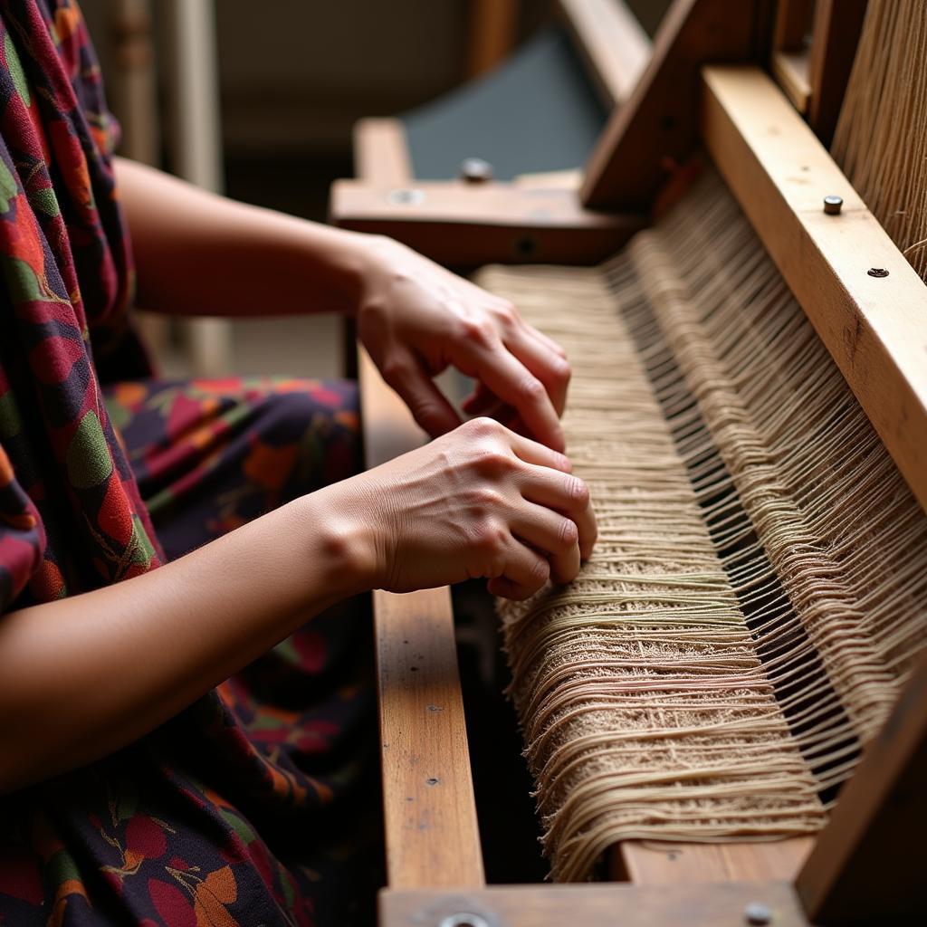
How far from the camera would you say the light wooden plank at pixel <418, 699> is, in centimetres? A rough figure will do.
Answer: 122
